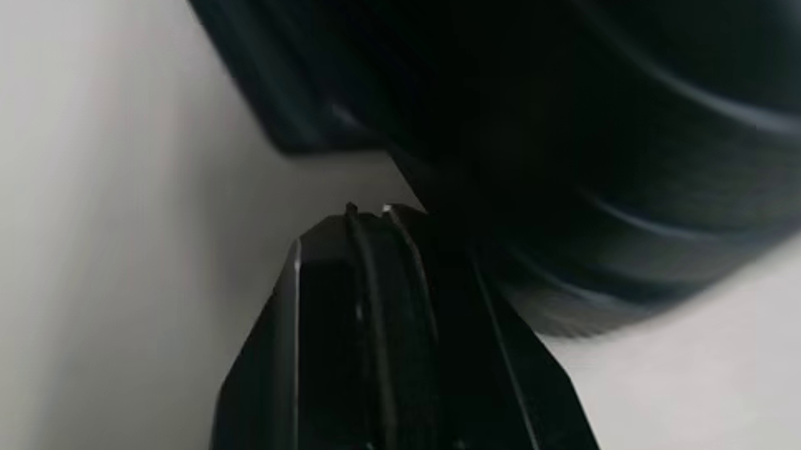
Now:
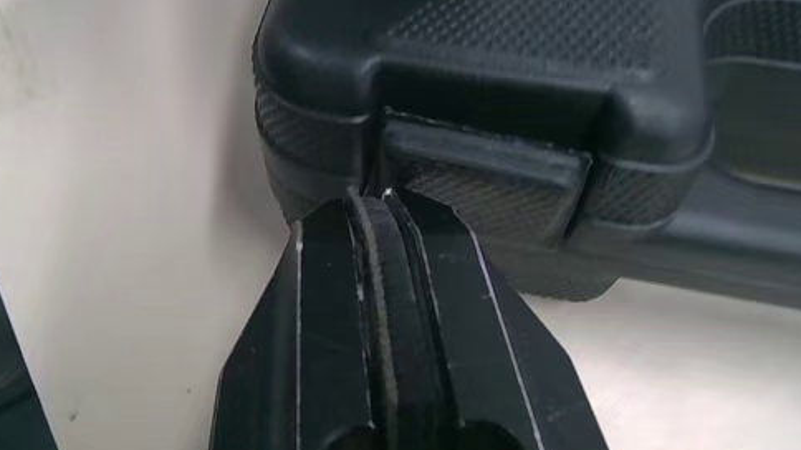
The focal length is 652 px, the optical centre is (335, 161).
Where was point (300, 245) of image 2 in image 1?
on the gripper
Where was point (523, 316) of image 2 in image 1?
on the gripper
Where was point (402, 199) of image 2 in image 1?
on the gripper
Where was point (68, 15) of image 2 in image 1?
out of view
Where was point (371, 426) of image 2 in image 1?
on the gripper
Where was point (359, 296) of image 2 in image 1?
on the gripper
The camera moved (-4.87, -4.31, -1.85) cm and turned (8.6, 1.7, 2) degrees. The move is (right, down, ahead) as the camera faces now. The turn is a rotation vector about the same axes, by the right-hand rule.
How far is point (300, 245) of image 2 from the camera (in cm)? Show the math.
In image 1: it moves with the camera, so can't triangulate
Estimated depth ≈ 7.5 cm
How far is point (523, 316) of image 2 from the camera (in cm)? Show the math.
In image 1: it moves with the camera, so can't triangulate
Estimated depth ≈ 6.6 cm
